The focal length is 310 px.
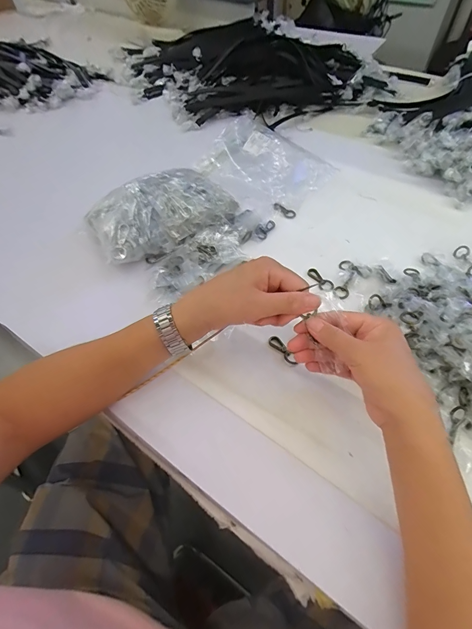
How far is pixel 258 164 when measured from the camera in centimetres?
62.7

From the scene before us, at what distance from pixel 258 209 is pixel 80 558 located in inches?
22.81

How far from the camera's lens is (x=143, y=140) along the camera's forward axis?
4.047 feet

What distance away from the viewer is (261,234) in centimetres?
55.3

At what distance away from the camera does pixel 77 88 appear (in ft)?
2.859

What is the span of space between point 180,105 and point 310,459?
35.14 inches

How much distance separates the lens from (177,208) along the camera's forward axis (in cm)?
52.6

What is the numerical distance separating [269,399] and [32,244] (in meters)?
1.443

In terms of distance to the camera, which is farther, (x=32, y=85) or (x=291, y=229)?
(x=32, y=85)

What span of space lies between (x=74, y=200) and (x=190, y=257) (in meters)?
1.047

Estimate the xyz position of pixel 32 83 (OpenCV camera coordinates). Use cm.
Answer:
(-56.2, -63.9, 86.4)

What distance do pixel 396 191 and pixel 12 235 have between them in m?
1.494

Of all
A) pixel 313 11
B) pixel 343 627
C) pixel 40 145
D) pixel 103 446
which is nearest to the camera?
pixel 343 627

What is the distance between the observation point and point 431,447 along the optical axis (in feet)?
0.845

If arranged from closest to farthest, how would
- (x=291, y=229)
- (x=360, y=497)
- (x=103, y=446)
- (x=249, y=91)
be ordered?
(x=360, y=497) → (x=103, y=446) → (x=291, y=229) → (x=249, y=91)

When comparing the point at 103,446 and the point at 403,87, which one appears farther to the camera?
the point at 403,87

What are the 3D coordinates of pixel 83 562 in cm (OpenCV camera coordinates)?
(-19.5, 31.8, 40.0)

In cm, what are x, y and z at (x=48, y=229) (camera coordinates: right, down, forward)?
(-79.0, -35.8, 132.0)

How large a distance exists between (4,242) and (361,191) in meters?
1.480

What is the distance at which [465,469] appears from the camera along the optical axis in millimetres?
327

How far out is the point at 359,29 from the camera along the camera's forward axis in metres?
1.266

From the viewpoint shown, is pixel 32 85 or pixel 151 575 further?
pixel 32 85

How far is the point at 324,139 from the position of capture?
29.50 inches
